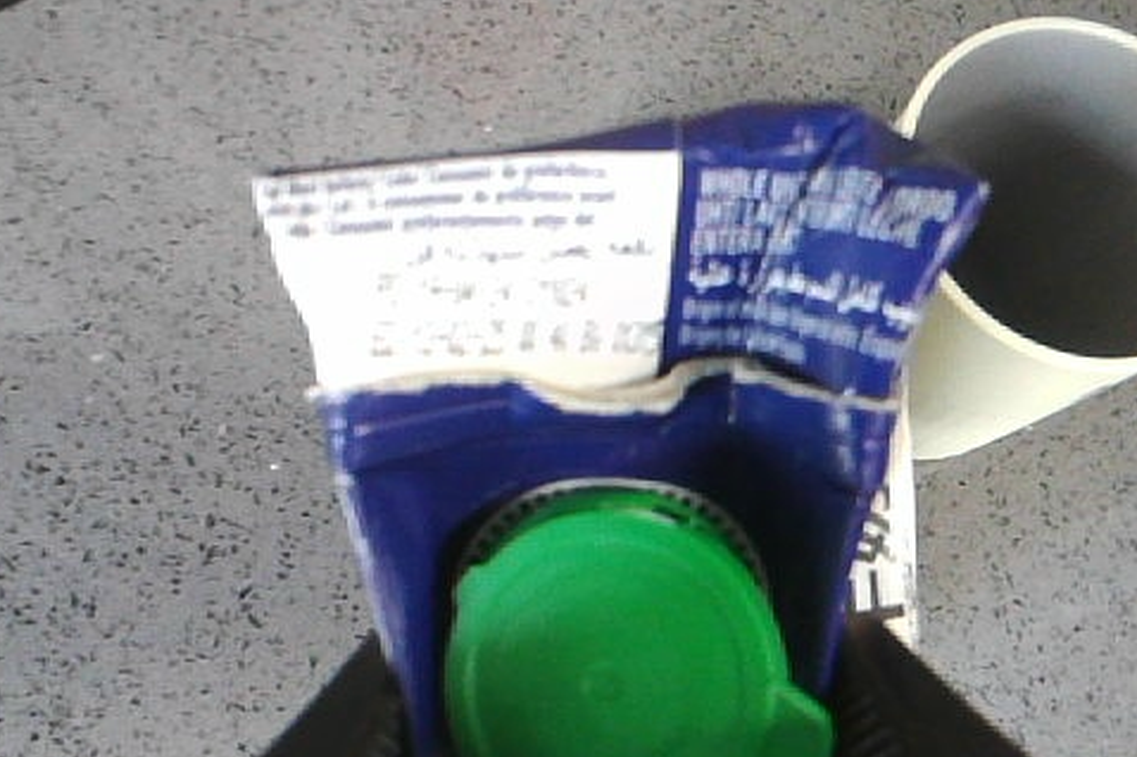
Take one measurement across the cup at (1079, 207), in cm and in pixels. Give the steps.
Actual size: about 8.6 cm
Edge pixels: (1072, 21), (1087, 394)
Size in pixels = sqrt((1087 - 1072)^2 + (394 - 21)^2) = 373 px
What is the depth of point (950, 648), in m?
0.320
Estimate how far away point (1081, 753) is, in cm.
31.8
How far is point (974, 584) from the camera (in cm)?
32.6
